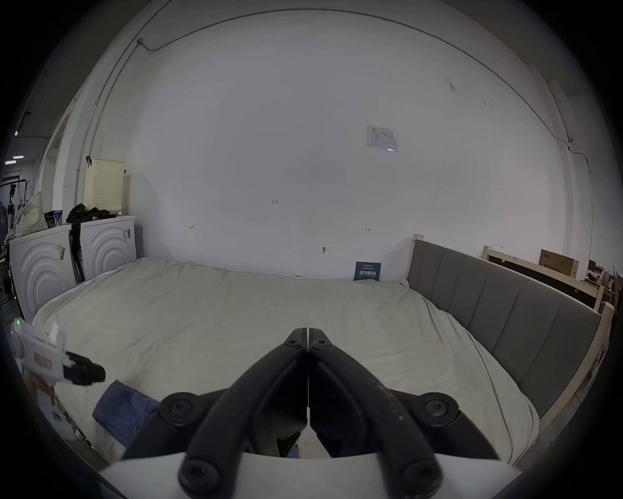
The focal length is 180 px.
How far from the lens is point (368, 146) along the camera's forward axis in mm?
1061

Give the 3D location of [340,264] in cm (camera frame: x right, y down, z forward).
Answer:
(19.4, 9.4, 120.9)

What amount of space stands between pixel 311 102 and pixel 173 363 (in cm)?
151.6

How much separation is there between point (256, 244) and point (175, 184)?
83.8 cm

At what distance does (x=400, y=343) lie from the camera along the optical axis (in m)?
0.525

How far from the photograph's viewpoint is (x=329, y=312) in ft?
2.384

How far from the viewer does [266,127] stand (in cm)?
104.4

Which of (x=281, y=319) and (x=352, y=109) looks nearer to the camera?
(x=281, y=319)

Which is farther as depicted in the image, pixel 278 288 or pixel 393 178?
pixel 393 178

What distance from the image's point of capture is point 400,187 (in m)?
1.108

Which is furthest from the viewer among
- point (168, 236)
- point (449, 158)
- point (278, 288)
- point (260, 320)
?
point (168, 236)

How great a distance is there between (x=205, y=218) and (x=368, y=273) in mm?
1213

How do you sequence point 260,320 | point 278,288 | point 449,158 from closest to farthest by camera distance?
point 260,320, point 278,288, point 449,158

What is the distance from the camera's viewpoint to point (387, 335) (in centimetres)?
57.5

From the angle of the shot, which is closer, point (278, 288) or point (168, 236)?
point (278, 288)

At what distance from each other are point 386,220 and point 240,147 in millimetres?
1105

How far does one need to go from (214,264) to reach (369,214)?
3.712 ft

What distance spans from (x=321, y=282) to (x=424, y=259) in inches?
24.49

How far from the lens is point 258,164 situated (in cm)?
109.7

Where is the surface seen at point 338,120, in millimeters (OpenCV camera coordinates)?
(181, -864, 1027)

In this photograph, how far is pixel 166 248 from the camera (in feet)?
3.984

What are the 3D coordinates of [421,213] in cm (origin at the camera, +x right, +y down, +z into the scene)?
(77.8, -25.8, 113.5)

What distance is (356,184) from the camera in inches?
43.80
